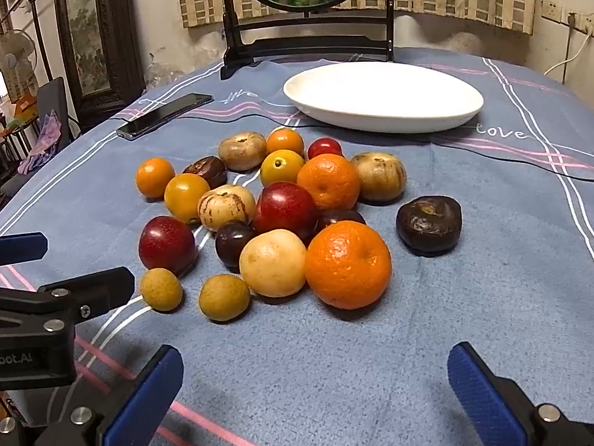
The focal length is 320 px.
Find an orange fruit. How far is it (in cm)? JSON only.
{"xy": [348, 264], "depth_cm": 15.1}
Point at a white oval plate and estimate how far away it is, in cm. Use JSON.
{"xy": [356, 96], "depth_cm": 40.3}
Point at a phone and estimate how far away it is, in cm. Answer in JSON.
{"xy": [149, 121], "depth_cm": 41.2}
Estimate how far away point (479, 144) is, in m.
0.297
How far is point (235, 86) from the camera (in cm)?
49.6
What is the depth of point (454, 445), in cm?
11.0
